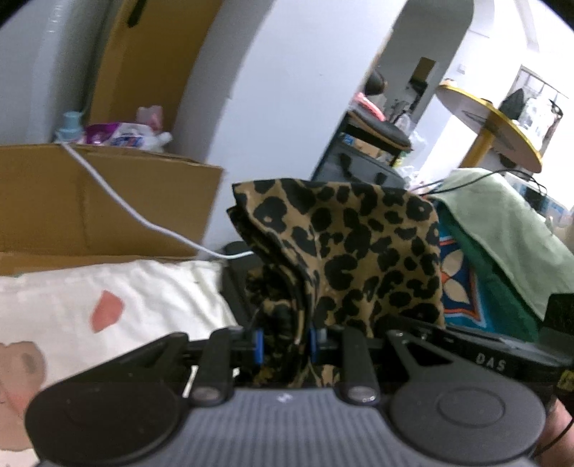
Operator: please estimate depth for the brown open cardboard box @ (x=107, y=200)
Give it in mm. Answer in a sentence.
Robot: Judging by eye, the brown open cardboard box @ (x=107, y=200) is 334 millimeters from the camera.
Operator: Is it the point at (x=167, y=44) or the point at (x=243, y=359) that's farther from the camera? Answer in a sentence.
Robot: Comparing how far the point at (x=167, y=44) and the point at (x=243, y=359) are from the camera, the farther is the point at (x=167, y=44).
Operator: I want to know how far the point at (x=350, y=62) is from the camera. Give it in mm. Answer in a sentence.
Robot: From the viewpoint of this photo, the point at (x=350, y=62) is 349 millimeters away.
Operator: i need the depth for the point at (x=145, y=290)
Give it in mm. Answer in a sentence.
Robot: From the viewpoint of this photo, the point at (x=145, y=290) is 386 millimeters away.
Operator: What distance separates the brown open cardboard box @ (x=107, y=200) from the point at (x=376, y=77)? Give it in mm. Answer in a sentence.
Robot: A straight line from the brown open cardboard box @ (x=107, y=200) to the point at (x=376, y=77) would be 1079 millimeters long.
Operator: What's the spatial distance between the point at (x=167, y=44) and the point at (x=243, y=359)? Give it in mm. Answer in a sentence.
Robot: Taking depth into account, the point at (x=167, y=44) and the point at (x=243, y=359) are 665 millimeters apart.
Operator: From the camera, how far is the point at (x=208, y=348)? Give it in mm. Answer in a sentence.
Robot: Measured from the camera, the point at (x=208, y=348) is 86 millimeters away.
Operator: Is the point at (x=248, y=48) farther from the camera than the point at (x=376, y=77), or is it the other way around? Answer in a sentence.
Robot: Of the point at (x=248, y=48) and the point at (x=376, y=77), the one farther from the camera is the point at (x=376, y=77).
